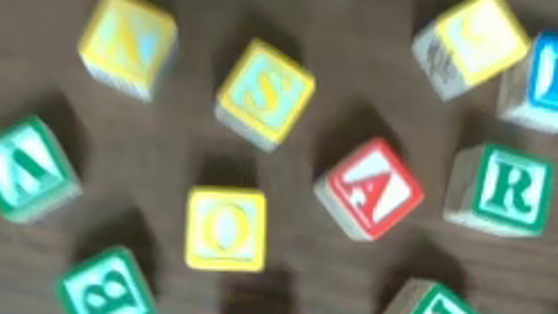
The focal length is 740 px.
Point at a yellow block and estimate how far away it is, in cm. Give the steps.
Position in the image: (224, 211)
Opposite edges: (225, 188), (225, 269)
Size in pixels = 269 - 188 = 81 px
Physical size ≈ 3.1 cm
Distance from the camera = focal length * physical size / size in pixels = 740 * 3.1 / 81 = 28.3 cm
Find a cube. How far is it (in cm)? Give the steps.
Position in the image: (369, 190)
Opposite edges: (335, 218), (404, 165)
Size in pixels = sqrt((404 - 335)^2 + (218 - 165)^2) = 87 px
Physical size ≈ 3.4 cm
Distance from the camera = focal length * physical size / size in pixels = 740 * 3.4 / 87 = 28.9 cm
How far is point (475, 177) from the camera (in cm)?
29.2
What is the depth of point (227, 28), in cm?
33.0
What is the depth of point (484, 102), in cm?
32.8
